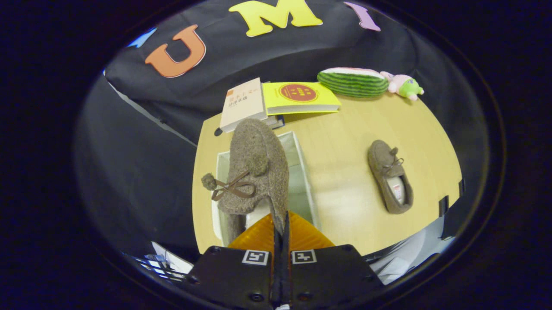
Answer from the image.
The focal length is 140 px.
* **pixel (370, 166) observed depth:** 36.6 centimeters
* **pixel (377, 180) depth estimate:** 34.1 centimeters
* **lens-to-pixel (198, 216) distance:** 48.2 centimeters
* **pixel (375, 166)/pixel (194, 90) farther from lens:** pixel (194, 90)
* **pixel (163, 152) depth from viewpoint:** 65.2 centimeters
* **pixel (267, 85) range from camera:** 48.3 centimeters
